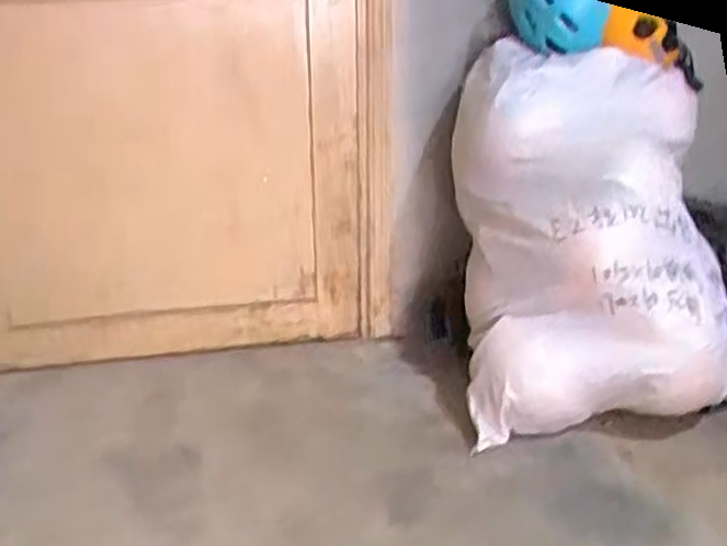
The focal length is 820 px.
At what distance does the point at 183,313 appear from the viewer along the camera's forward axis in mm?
2058

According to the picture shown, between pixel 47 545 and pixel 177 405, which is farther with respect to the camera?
pixel 177 405

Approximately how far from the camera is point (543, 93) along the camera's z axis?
1628mm

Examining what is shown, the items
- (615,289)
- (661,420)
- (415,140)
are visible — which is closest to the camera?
(615,289)

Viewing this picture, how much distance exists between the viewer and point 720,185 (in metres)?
2.055

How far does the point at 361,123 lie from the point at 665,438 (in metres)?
1.050

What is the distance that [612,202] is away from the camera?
4.804 ft

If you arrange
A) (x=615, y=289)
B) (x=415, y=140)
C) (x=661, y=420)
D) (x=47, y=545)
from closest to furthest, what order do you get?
(x=47, y=545) → (x=615, y=289) → (x=661, y=420) → (x=415, y=140)

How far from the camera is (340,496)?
142.2cm

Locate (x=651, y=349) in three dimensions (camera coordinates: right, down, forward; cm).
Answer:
(52.0, 13.7, 147.6)

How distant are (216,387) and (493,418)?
602 millimetres

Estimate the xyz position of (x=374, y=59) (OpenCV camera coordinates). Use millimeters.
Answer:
(28, -545, 2099)

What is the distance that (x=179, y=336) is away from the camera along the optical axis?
6.736 feet

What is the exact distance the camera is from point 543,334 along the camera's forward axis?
1535 mm

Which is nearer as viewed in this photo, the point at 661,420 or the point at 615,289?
the point at 615,289

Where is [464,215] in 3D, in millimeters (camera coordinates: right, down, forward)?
(219, -125, 1781)

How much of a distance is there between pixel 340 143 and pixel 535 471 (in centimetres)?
102.8

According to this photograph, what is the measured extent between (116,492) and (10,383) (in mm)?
525

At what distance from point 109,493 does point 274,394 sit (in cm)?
42.8

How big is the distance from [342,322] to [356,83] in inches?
24.22

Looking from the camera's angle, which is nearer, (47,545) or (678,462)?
(47,545)

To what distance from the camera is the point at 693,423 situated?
163.1 centimetres

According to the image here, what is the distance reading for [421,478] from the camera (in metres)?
1.468
